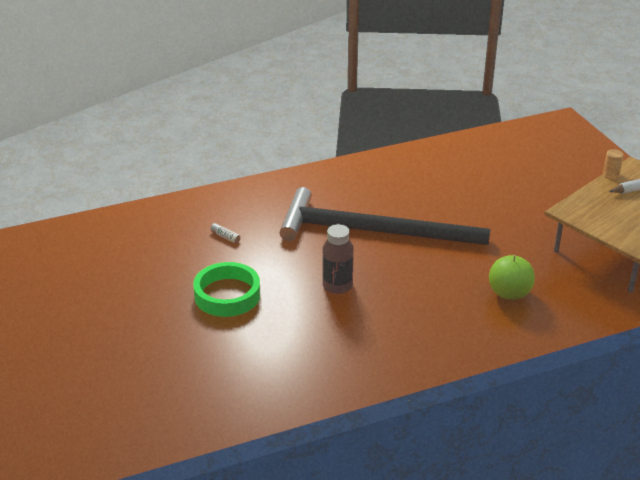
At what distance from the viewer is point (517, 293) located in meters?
1.465

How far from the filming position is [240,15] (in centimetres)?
415.2

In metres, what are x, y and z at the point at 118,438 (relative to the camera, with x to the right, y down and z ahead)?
(-0.244, 0.240, 1.283)

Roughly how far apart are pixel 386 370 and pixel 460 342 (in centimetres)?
11.6

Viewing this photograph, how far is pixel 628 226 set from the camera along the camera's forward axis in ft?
4.949

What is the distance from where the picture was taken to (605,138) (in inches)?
72.94

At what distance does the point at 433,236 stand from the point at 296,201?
0.220 meters

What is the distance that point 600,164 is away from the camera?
1784mm

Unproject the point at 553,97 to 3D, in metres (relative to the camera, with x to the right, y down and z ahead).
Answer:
(0.864, -0.527, 3.921)

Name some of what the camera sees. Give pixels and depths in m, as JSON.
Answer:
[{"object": "cylinder", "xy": [613, 164], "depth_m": 1.590}, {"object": "hammer", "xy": [374, 223], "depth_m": 1.611}]

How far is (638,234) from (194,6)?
9.152 feet

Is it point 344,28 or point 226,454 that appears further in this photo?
point 344,28

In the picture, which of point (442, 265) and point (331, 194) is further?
point (331, 194)

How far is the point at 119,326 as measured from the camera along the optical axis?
4.755 ft

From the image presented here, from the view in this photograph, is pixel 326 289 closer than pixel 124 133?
Yes

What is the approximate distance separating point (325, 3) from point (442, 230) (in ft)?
9.878

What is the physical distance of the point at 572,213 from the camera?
5.035 ft

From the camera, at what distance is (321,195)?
170.9cm
